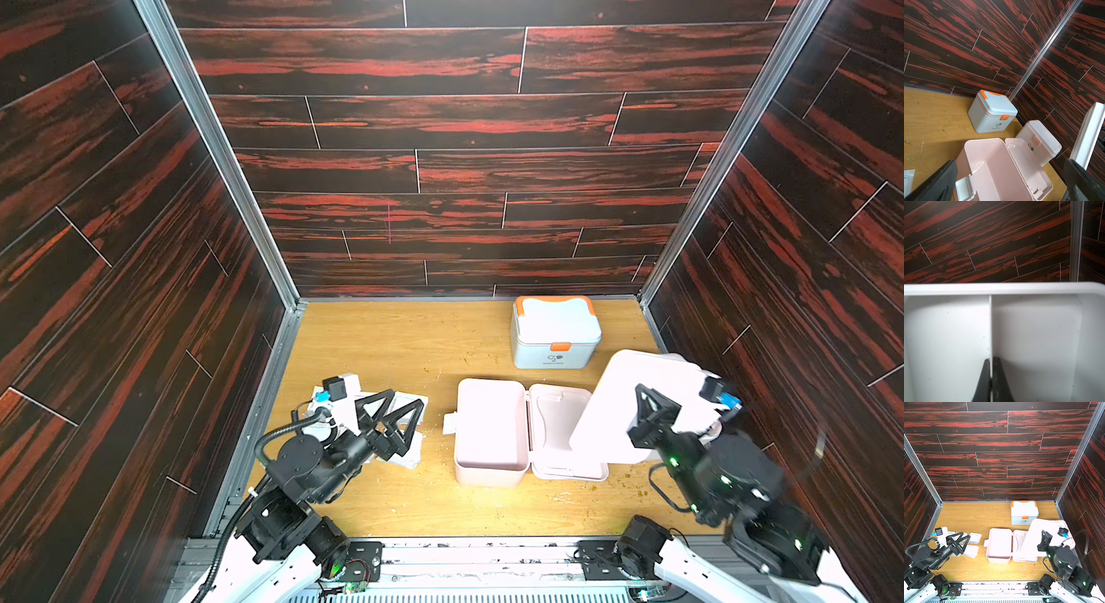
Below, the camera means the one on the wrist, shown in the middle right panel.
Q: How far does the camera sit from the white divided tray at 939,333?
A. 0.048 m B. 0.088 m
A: B. 0.088 m
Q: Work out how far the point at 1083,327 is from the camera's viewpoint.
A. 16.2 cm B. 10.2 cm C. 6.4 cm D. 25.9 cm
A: B. 10.2 cm
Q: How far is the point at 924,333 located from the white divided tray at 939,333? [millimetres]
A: 12 mm
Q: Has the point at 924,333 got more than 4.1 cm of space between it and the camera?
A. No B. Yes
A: B. Yes
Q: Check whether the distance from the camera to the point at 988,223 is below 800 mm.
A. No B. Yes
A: B. Yes
